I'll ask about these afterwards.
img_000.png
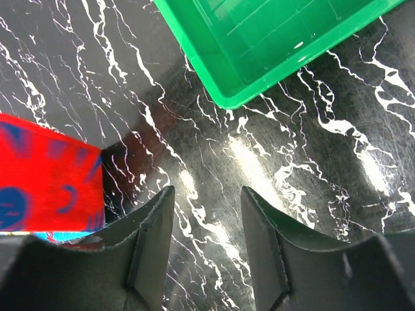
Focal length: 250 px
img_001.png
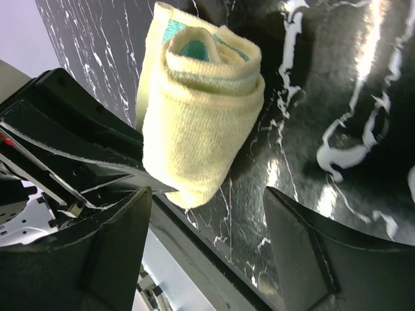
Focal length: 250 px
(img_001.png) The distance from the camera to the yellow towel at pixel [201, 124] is 12.0 centimetres.
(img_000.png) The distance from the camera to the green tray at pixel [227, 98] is 23.5 centimetres.
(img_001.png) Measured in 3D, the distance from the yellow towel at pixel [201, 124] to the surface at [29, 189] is 25.6 centimetres.
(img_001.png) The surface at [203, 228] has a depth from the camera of 30.4 centimetres.
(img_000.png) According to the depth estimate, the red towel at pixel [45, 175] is 31.4 centimetres from the camera.
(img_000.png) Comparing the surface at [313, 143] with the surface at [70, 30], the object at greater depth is the surface at [70, 30].
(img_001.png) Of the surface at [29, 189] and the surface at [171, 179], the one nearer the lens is the surface at [171, 179].
